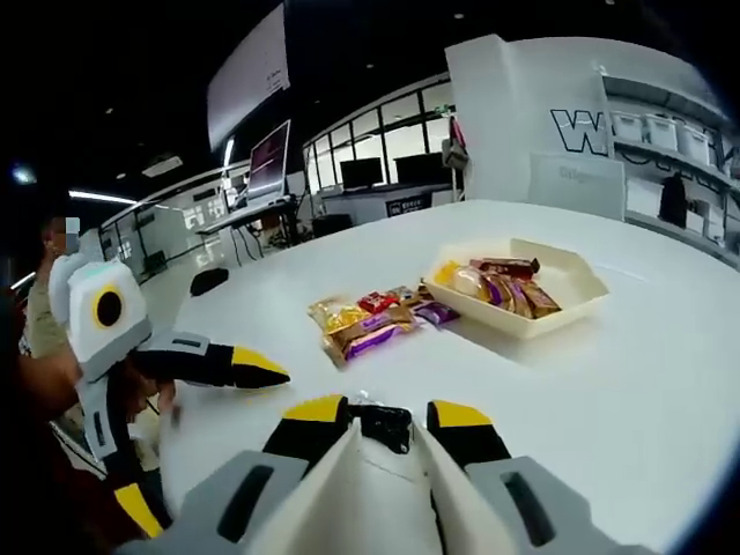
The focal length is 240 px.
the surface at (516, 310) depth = 183 mm
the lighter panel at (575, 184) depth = 694 mm
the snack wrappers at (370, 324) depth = 210 mm
